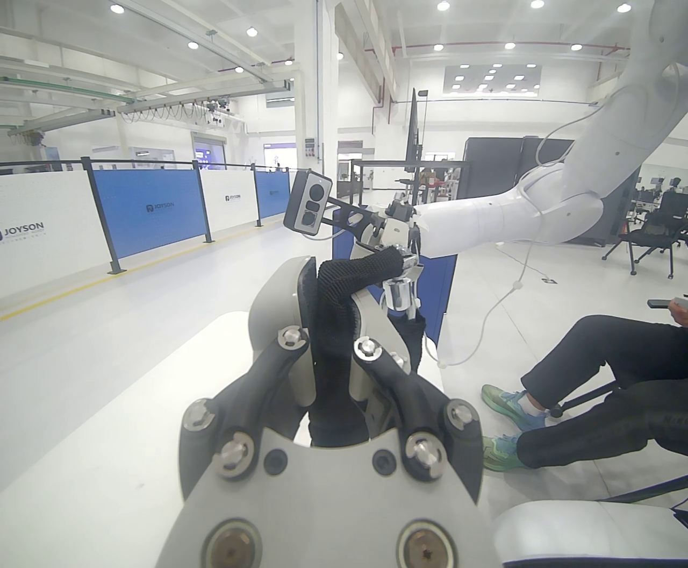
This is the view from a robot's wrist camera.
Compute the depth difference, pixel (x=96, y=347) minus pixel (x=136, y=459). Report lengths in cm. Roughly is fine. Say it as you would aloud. one hundred twenty-four centimetres
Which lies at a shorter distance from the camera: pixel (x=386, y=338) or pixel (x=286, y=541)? pixel (x=286, y=541)
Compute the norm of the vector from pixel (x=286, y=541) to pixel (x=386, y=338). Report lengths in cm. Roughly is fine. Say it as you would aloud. seven centimetres
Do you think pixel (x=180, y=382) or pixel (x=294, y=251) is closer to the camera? pixel (x=180, y=382)
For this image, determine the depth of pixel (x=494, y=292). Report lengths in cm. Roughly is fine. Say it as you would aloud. two hundred forty-one centimetres
